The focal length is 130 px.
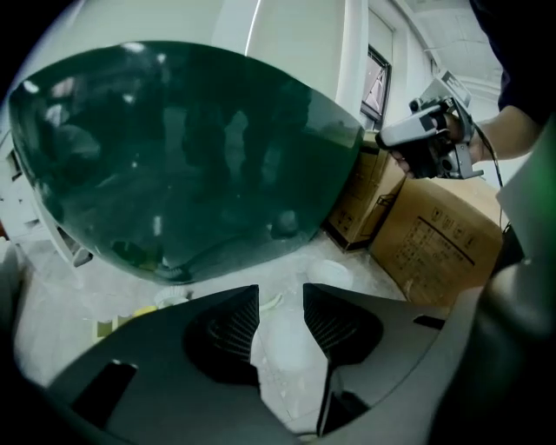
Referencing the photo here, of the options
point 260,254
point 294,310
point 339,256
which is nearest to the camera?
point 294,310

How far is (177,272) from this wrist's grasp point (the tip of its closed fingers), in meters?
0.375

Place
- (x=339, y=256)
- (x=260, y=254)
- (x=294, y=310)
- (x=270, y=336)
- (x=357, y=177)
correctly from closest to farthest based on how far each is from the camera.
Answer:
1. (x=270, y=336)
2. (x=294, y=310)
3. (x=260, y=254)
4. (x=357, y=177)
5. (x=339, y=256)

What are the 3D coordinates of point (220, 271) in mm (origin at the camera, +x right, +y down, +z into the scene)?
(-198, 165, 399)

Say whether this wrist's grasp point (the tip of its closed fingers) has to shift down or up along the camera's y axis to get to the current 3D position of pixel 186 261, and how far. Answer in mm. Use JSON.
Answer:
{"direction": "down", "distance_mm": 51}

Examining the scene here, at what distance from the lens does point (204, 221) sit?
259 mm

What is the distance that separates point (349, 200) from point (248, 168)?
0.497 m

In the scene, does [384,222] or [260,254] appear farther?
[384,222]

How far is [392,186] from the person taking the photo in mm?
428

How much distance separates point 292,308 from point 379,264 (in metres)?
0.518

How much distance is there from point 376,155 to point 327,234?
46.8cm

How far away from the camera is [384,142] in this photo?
4.81 inches

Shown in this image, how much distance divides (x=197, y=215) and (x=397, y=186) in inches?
27.89

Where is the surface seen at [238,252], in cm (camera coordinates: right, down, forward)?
(-12.5, 9.2, 38.0)

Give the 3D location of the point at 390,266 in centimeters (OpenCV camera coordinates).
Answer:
(53.4, 21.4, 50.4)

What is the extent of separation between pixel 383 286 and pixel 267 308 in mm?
510

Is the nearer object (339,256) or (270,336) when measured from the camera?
(270,336)

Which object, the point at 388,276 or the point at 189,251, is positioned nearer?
the point at 189,251

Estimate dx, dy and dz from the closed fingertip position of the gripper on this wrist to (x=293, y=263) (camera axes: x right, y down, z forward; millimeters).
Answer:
(47, 119, 413)

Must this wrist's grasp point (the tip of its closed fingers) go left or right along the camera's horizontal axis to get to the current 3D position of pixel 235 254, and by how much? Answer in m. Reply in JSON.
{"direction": "left", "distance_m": 0.141}

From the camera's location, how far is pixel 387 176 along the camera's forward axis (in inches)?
15.46

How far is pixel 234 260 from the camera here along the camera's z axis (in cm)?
39.5

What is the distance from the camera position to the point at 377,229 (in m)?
0.590

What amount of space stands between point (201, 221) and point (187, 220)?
0.095 feet

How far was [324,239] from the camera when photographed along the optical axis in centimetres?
68.9

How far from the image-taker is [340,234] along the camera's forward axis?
24.70 inches

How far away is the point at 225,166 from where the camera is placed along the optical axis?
0.699 ft
